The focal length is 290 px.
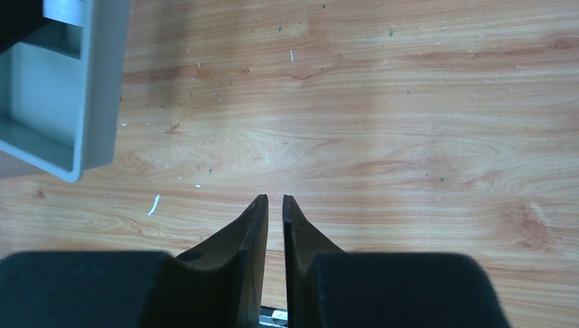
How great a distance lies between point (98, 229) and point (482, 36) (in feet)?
1.605

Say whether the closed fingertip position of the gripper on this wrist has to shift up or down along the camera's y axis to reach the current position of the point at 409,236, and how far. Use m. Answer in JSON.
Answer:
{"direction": "down", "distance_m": 0.050}

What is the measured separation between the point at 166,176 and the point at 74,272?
1.121 ft

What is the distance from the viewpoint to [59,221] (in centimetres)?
42.4

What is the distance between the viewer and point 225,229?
0.096 metres

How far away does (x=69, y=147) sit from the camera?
246mm

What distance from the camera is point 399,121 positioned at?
263 millimetres

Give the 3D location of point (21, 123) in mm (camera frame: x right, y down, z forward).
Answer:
(-248, -37, 272)

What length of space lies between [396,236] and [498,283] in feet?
0.304

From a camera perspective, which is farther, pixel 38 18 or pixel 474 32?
pixel 474 32

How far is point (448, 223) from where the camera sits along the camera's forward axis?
26.1cm

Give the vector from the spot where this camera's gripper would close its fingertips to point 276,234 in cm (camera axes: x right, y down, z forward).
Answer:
(-0.6, 5.8, 16.7)

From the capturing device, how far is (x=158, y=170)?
0.354 metres

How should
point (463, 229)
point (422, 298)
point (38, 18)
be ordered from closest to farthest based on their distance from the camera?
point (422, 298)
point (38, 18)
point (463, 229)

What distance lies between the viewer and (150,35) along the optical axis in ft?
1.090

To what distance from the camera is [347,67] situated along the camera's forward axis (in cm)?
27.0

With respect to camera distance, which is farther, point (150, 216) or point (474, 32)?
point (150, 216)

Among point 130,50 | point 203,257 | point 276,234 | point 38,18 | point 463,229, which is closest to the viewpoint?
point 203,257

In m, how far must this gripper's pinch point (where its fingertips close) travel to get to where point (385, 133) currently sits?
0.159

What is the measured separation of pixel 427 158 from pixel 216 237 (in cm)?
22.5

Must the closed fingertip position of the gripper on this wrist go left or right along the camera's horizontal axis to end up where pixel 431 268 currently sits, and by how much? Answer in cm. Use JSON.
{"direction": "right", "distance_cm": 2.2}

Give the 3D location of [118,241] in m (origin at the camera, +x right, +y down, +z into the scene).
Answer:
(-0.226, 0.106, 0.392)

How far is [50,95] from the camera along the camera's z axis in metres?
0.249

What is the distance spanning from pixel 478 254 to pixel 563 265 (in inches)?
2.36

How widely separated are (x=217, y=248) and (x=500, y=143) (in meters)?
0.256

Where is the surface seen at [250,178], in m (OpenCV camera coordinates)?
(-0.039, 0.017, 0.317)

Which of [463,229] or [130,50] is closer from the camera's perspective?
[463,229]
